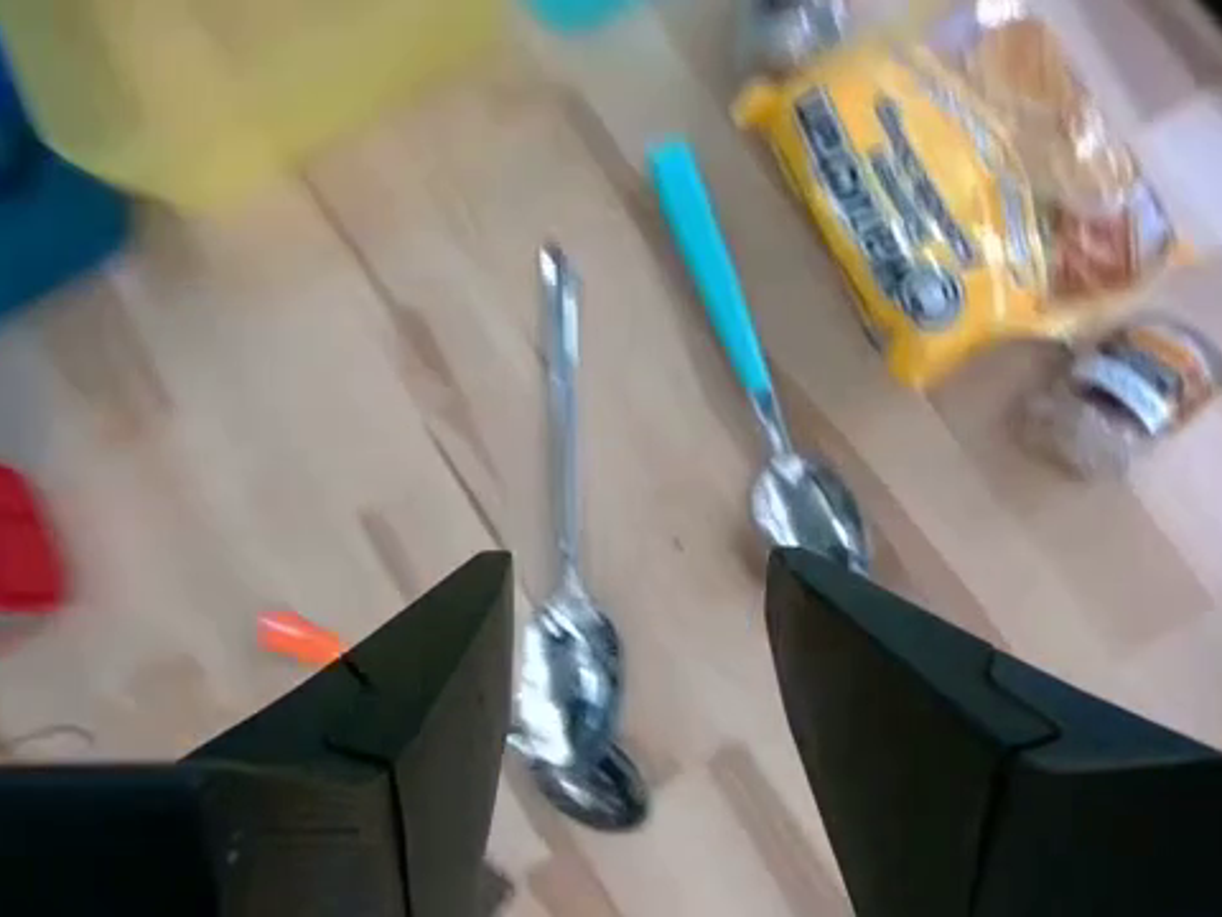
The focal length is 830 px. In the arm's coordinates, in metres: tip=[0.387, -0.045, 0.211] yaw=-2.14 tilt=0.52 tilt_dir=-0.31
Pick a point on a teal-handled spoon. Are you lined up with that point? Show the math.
Teal-handled spoon: at (749, 383)
Going straight down, the gripper lands at: (689, 580)
Error right in the image ≈ 0.025 m
Error up in the image ≈ 0.076 m
Image right, in the arm's axes = (cos(yaw), sin(yaw)) = (cos(-2.14), sin(-2.14)) = (-0.539, -0.842)
Image up, in the arm's axes = (-sin(yaw), cos(yaw)) = (0.842, -0.539)
Move = error right * image right + error up * image up = 0.025 * (-0.539, -0.842) + 0.076 * (0.842, -0.539) = (0.051, -0.062) m
Goal = tip + move = (0.387, -0.045) + (0.051, -0.062) = (0.438, -0.107) m
Distance to move = sqrt(0.051^2 + (-0.062)^2) = 0.080 m
Lined up (within 0.02 m)? 0.080 >= 0.02, so no
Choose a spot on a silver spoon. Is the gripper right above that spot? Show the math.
Silver spoon: at (563, 551)
Going straight down, the gripper lands at: (689, 580)
Error right in the image ≈ -0.049 m
Error up in the image ≈ 0.012 m
Image right, in the arm's axes = (cos(yaw), sin(yaw)) = (cos(-2.14), sin(-2.14)) = (-0.539, -0.842)
Image up, in the arm's axes = (-sin(yaw), cos(yaw)) = (0.842, -0.539)
Move = error right * image right + error up * image up = -0.049 * (-0.539, -0.842) + 0.012 * (0.842, -0.539) = (0.037, 0.035) m
Goal = tip + move = (0.387, -0.045) + (0.037, 0.035) = (0.424, -0.010) m
Distance to move = sqrt(0.037^2 + 0.035^2) = 0.051 m
Lined up (within 0.02 m)? 0.051 >= 0.02, so no
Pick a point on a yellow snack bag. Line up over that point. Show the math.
Yellow snack bag: at (953, 189)
Going straight down, the gripper lands at: (689, 580)
Error right in the image ≈ 0.097 m
Error up in the image ≈ 0.138 m
Image right, in the arm's axes = (cos(yaw), sin(yaw)) = (cos(-2.14), sin(-2.14)) = (-0.539, -0.842)
Image up, in the arm's axes = (-sin(yaw), cos(yaw)) = (0.842, -0.539)
Move = error right * image right + error up * image up = 0.097 * (-0.539, -0.842) + 0.138 * (0.842, -0.539) = (0.064, -0.156) m
Goal = tip + move = (0.387, -0.045) + (0.064, -0.156) = (0.451, -0.201) m
Distance to move = sqrt(0.064^2 + (-0.156)^2) = 0.169 m
Lined up before moving (within 0.02 m)? 0.169 >= 0.02, so no
